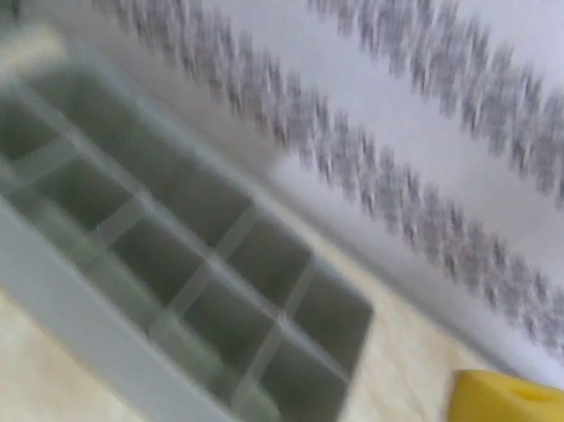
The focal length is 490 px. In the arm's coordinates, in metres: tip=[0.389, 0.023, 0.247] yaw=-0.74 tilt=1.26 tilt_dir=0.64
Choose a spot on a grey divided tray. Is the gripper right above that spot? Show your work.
Grey divided tray: pixel (174, 286)
Going straight down, the gripper lands: below the image
Error right in the image ≈ 0.078 m
Error up in the image ≈ 0.166 m
Image right, in the arm's axes = (cos(yaw), sin(yaw)) = (cos(-0.74), sin(-0.74)) = (0.738, -0.674)
Image up, in the arm's axes = (-sin(yaw), cos(yaw)) = (0.674, 0.738)
Move = error right × image right + error up × image up = 0.078 × (0.738, -0.674) + 0.166 × (0.674, 0.738) = (0.169, 0.070) m
Target = tip + move = (0.389, 0.023) + (0.169, 0.070) = (0.558, 0.093) m
Length of the move = √(0.169² + 0.070²) = 0.183 m
Lined up (within 0.02 m)? 0.183 ≥ 0.02, so no
